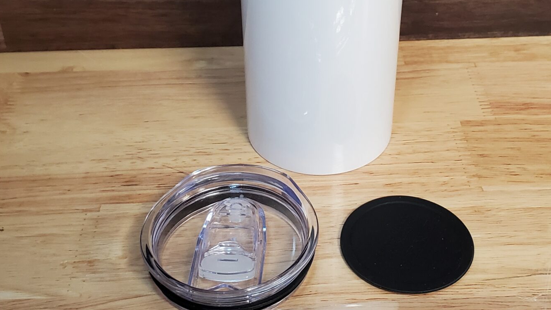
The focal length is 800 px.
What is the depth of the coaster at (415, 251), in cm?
35.1
